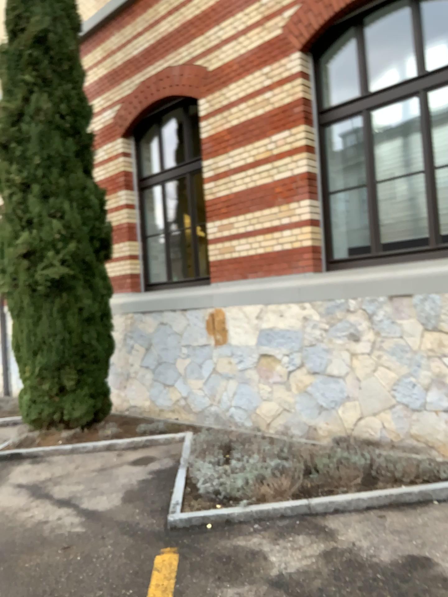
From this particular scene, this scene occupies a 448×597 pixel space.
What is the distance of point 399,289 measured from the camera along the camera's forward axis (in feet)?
14.9

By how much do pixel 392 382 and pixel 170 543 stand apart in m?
2.43

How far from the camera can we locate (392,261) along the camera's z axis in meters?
4.99

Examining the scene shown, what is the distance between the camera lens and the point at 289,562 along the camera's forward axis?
9.60 ft

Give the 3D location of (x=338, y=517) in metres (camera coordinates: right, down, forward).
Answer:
(0.78, 1.53, 3.41)

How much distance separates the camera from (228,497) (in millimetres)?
3695

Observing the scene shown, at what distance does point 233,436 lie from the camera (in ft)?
15.4

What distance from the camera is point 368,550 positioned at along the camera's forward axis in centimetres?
295

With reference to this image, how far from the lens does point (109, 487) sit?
4.45 meters

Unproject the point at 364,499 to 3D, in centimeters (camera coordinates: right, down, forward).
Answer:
(100, 147, 356)

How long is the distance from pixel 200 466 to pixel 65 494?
127 centimetres

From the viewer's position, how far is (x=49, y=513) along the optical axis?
4004 mm

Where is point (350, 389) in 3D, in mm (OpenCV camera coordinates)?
(1229, 944, 4867)

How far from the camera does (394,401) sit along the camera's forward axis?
4562 millimetres

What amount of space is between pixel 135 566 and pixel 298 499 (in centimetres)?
126
